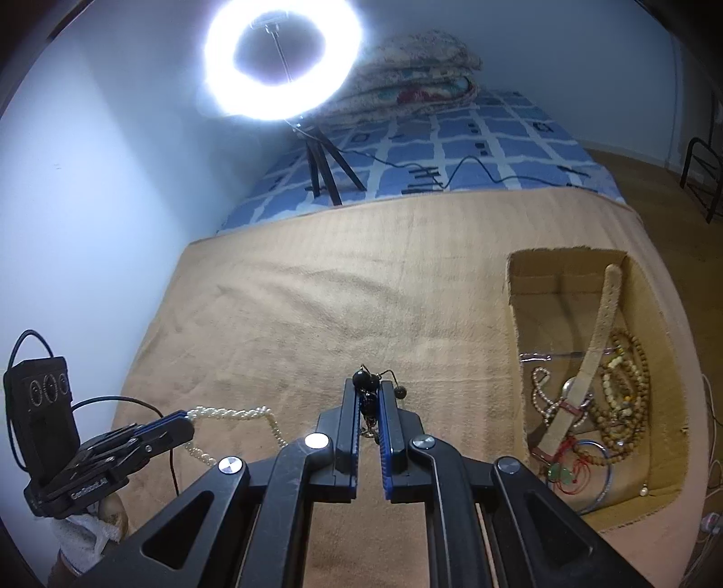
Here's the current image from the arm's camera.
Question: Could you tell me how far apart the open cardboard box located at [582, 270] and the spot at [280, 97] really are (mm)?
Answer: 514

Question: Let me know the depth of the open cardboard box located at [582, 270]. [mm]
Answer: 239

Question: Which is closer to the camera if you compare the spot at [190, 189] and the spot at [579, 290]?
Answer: spot at [579, 290]

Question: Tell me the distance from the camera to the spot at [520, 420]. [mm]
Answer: 172

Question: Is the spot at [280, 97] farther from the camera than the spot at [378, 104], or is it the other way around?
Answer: spot at [378, 104]

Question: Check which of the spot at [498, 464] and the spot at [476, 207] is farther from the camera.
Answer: spot at [476, 207]

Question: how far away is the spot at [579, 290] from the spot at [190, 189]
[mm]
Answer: 849

